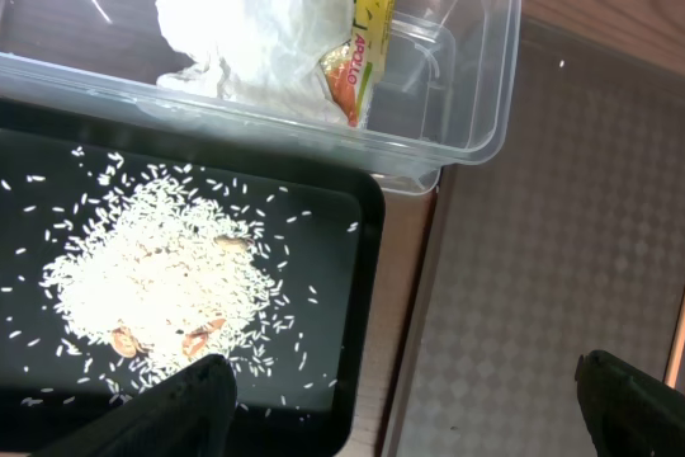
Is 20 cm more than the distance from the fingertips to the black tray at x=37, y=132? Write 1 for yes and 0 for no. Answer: 0
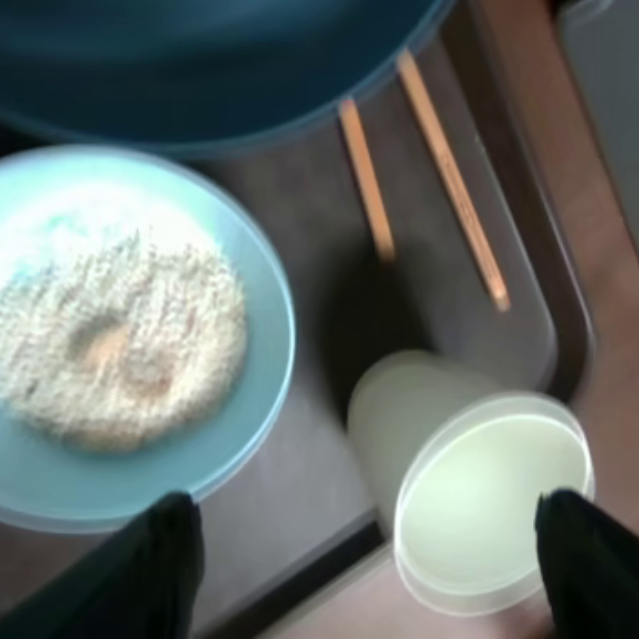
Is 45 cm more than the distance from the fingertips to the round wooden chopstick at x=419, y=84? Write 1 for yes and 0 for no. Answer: 1
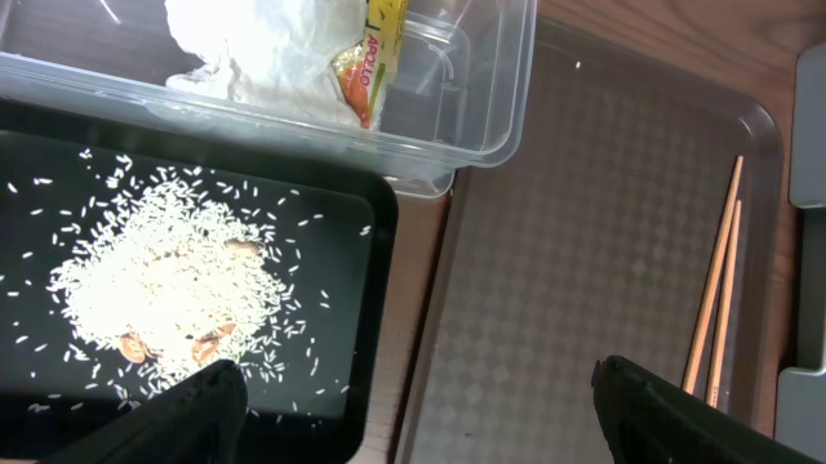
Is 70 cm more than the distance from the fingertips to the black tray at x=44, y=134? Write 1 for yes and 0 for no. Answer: 1
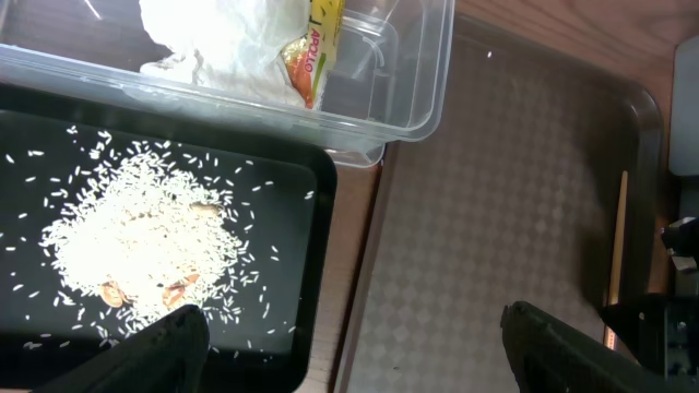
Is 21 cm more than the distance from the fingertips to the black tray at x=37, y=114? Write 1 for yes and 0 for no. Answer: 0
